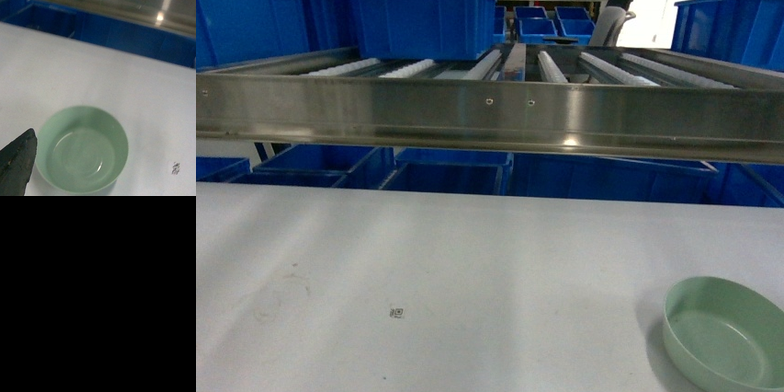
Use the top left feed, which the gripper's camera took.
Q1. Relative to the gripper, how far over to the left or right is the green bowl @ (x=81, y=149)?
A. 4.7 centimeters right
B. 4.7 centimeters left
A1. B.

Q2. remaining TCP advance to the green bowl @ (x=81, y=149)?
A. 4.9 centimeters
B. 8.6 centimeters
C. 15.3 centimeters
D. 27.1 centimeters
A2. C.

